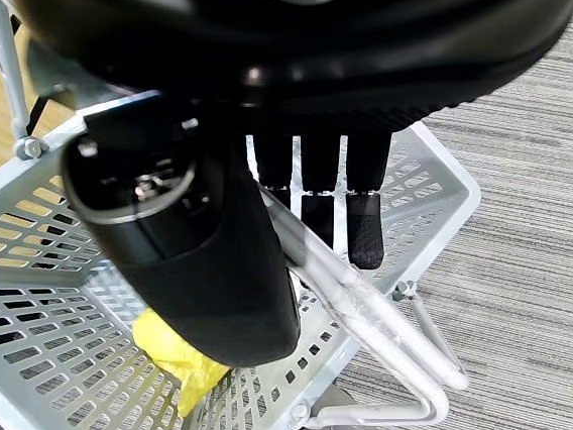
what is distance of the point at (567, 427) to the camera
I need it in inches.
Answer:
approx. 17.6 in
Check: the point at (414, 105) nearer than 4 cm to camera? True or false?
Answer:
false
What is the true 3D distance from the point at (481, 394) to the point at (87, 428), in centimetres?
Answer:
approx. 56.3 cm
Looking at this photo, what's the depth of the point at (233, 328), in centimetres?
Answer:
approx. 7.3 cm
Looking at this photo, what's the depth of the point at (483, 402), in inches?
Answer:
approx. 18.7 in
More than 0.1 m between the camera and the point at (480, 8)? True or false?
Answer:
false
